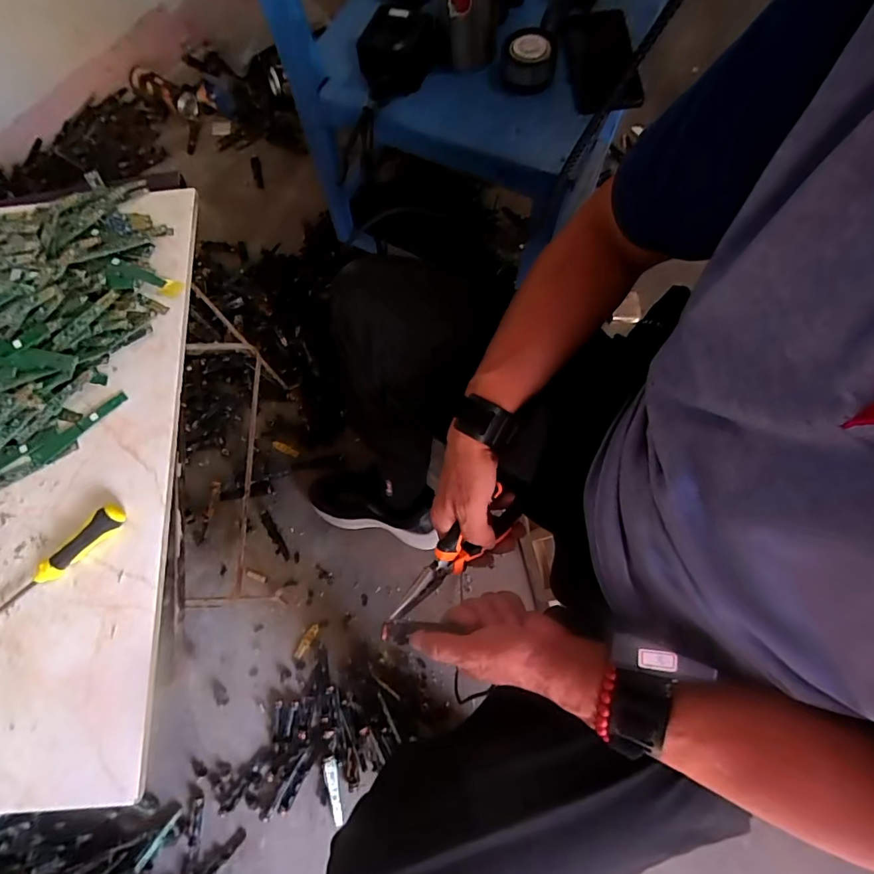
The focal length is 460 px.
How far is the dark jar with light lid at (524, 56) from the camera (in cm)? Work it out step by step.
Endpoints: (528, 27), (528, 94)
True size ≈ 8.0 cm
Size in the image = 94 - 27 = 67 px
Distance from the camera = focal length * true size / size in the image = 460 * 8.0 / 67 = 54.9 cm
